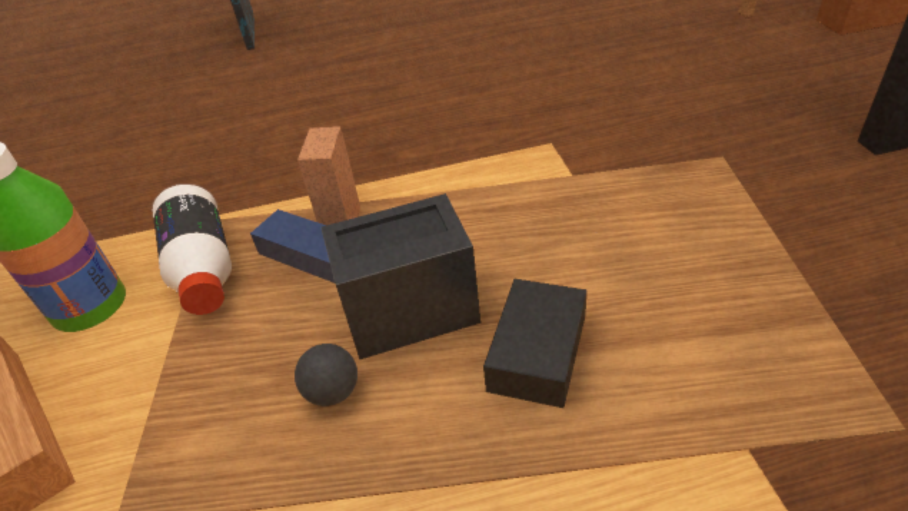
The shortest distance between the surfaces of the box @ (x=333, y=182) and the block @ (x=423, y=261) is 6.7 cm.
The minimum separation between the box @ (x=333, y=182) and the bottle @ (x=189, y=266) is 7.2 cm.
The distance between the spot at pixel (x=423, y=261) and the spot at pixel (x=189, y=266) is 18.5 cm.
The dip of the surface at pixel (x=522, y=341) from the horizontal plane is 0°.
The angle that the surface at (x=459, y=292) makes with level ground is 90°.
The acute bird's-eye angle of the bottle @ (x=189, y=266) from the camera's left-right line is 67°.
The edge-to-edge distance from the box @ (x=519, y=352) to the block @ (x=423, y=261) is 2.0 cm.
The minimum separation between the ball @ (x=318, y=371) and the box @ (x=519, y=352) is 8.1 cm.
